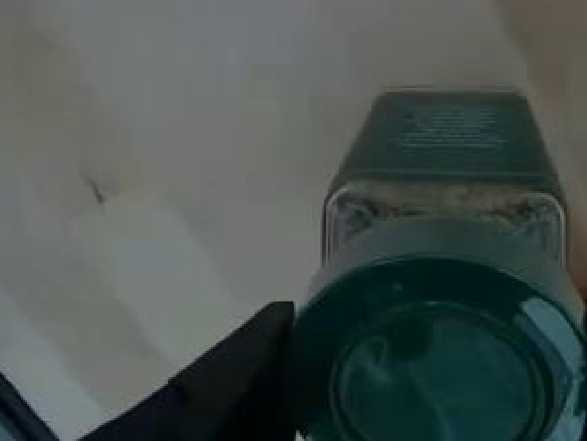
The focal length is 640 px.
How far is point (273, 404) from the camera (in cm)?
8.0
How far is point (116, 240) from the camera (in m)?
0.232
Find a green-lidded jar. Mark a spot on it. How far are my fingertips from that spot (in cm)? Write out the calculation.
Where the fingertips would meet: pixel (437, 323), depth ≈ 10.9 cm
Green-lidded jar: pixel (441, 379), depth ≈ 8.6 cm
Ahead = object depth - fingertip depth = 8.6 - 10.9 = -2.3 cm
Right of the fingertips ≈ -0.2 cm
Down from the fingertips ≈ 0.4 cm
Total distance = sqrt(ahead^2 + right^2 + down^2) = sqrt((-2.3)^2 + (-0.2)^2 + 0.4^2) = 2.3 cm
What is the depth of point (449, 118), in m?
0.155
